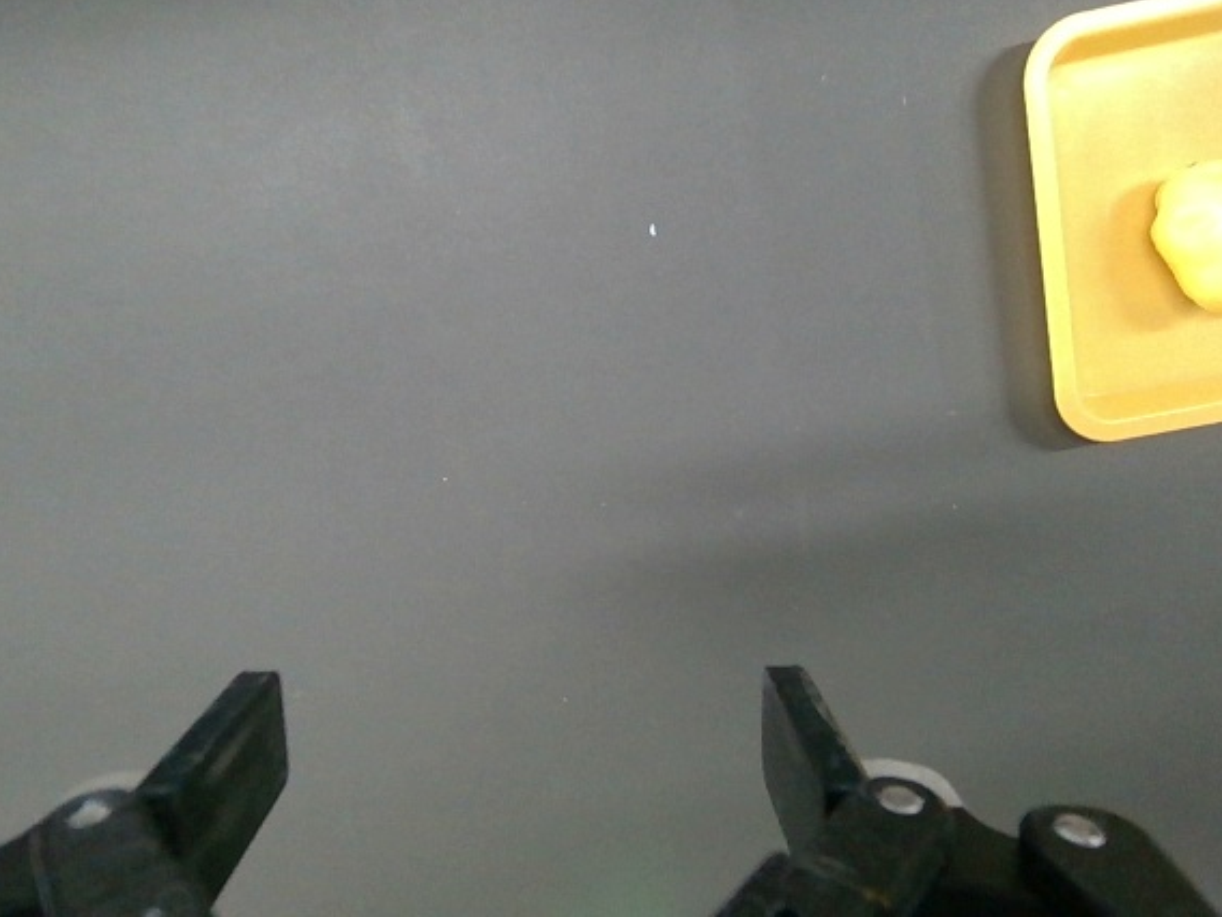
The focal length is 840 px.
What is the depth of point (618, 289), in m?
0.550
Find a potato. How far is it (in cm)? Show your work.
Pixel: (1212, 235)
Opposite edges: (1204, 162), (1204, 308)
Size in pixels = 308 - 162 = 146 px
Actual size ≈ 8.7 cm
Depth = focal length × actual size / size in pixels = 840 × 8.7 / 146 = 50.1 cm
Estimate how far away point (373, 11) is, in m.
0.524
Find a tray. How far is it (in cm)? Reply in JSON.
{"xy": [1089, 207], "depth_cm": 53.2}
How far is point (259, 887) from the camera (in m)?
0.631
